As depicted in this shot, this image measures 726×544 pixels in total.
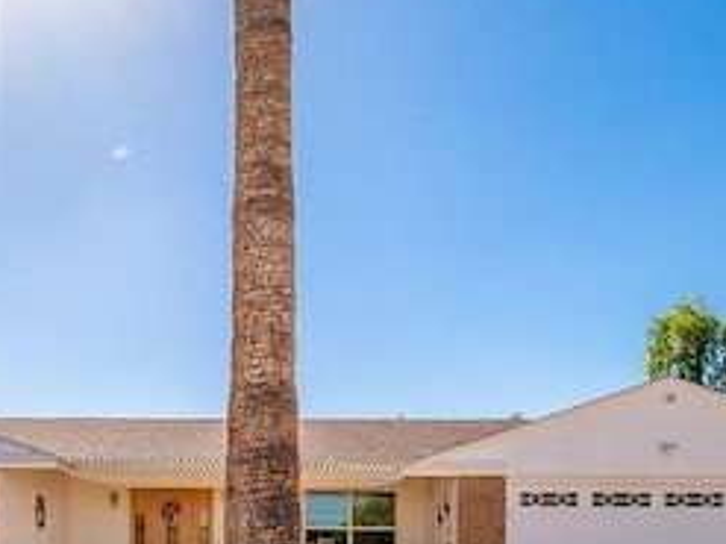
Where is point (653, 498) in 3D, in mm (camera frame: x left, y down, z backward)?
(-4634, 3676, -16719)

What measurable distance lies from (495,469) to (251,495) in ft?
23.0

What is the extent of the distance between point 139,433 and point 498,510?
8391 millimetres

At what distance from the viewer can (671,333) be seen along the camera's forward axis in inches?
1284

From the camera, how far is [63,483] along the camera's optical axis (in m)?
19.6

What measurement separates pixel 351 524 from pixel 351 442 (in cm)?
198

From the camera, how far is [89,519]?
829 inches

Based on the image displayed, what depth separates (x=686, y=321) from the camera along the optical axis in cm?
3250

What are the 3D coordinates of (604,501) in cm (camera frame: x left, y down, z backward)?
(-381, 370, -1654)

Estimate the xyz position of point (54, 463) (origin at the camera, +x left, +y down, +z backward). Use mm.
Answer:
(4745, 2934, -15000)

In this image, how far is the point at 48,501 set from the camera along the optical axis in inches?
721

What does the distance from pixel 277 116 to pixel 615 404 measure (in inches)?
342

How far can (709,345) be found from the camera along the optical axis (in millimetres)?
32382

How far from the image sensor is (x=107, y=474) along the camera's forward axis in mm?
18403

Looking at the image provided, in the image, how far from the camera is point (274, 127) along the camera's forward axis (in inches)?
413

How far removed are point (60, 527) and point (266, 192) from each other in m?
12.0

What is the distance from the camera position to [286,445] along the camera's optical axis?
10.1 metres

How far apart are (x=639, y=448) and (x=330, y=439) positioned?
6.70 meters
